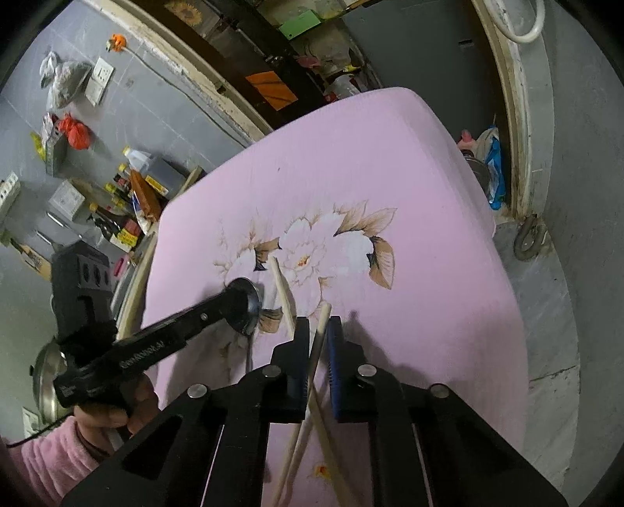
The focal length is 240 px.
<question>Is the cloth at [429, 194] further back in the scene than the spoon at [245, 308]?</question>
<answer>no</answer>
<question>How long would a straight line from the cloth at [429, 194] to the spoon at [245, 308] be? Reply in plain English.</question>
<answer>I'd say 5.9 in.</answer>
<question>How far is the spot at [136, 293] from where the picture was taken? Reply in plain English.</question>
<answer>About 17.9 in.</answer>
<question>The spot at [268, 169] further away than the spot at [224, 340]?</question>
<answer>yes</answer>
<question>Say which is nearer to the lens: the spot at [206, 124] or the spot at [413, 282]. Reply in plain English.</question>
<answer>Looks like the spot at [413, 282].</answer>
<question>Estimate depth: the spot at [218, 275]. Reply in plain English.</question>
<answer>Estimated at 9.7 in.</answer>
<question>distance from camera to the spot at [351, 69]? Reply in plain English.</question>
<answer>Roughly 46.7 in from the viewpoint.</answer>
